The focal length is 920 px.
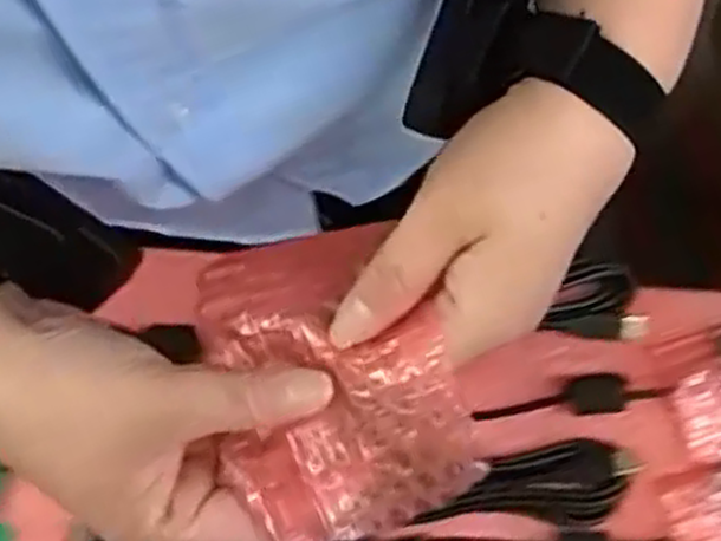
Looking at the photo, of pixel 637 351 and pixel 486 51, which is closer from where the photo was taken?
pixel 486 51

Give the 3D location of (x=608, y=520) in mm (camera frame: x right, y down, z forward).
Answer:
(131, 132, 479)

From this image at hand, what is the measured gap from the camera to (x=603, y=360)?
50.3 centimetres

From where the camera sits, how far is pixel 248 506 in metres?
0.325

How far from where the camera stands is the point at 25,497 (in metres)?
0.535

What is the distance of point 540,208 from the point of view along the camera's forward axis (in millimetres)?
291

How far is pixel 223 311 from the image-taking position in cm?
34.7

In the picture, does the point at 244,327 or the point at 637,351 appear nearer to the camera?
the point at 244,327

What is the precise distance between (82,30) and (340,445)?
0.534ft

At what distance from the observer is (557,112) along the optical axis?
0.954 ft

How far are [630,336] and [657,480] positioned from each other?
79mm

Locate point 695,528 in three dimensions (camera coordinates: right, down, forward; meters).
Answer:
(0.176, 0.136, 0.470)

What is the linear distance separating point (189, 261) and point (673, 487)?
314 millimetres

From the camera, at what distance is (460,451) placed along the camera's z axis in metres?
0.301

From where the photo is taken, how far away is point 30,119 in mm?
258

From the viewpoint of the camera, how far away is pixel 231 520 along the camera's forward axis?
0.331m

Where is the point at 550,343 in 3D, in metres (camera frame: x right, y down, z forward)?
(0.107, 0.041, 0.509)

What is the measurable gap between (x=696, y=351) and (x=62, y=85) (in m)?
0.374

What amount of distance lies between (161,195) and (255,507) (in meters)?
0.111

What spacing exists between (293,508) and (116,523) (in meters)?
0.057
